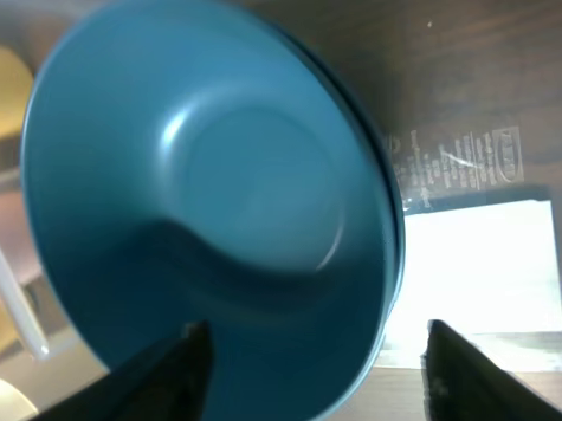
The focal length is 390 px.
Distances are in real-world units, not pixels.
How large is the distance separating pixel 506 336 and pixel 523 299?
0.079 feet

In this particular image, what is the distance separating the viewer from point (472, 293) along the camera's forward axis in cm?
19.6

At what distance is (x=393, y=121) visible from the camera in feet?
0.60

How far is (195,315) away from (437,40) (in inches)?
6.92

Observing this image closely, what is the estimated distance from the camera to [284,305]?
0.20 m

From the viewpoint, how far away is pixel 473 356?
0.228 feet

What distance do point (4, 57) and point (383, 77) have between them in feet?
0.82

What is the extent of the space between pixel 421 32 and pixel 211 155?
0.12m

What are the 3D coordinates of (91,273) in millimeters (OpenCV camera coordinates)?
(-87, 29, 184)

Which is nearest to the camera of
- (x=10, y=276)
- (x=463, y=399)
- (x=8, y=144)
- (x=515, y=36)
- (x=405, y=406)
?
(x=463, y=399)

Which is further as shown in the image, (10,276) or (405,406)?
(405,406)

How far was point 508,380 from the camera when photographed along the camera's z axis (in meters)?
0.06

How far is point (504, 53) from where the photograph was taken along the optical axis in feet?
0.51

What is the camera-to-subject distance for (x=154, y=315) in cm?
19.3

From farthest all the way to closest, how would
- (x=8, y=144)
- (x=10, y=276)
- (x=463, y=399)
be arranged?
1. (x=8, y=144)
2. (x=10, y=276)
3. (x=463, y=399)

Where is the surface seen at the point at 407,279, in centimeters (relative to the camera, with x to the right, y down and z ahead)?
(7.1, 3.9, 20.9)

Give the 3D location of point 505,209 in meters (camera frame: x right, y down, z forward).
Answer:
(0.109, 0.000, 0.177)

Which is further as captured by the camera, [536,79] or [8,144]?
[8,144]

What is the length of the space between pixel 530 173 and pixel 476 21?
0.236 feet

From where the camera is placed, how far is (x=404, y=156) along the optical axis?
7.40 inches

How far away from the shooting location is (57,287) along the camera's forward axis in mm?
170

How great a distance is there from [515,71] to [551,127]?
0.03 metres
